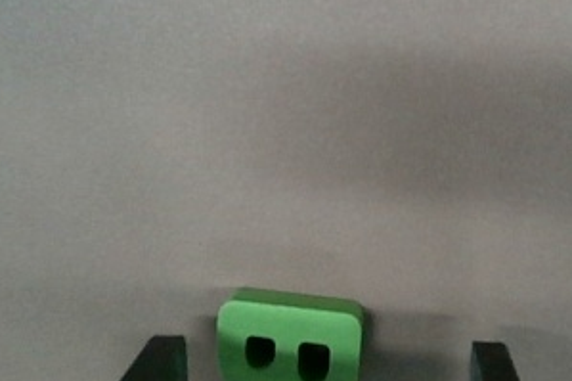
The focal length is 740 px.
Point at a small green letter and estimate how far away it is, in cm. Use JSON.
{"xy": [287, 345], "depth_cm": 15.9}
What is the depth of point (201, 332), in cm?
16.8
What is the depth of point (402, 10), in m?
0.15
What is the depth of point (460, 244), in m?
0.16
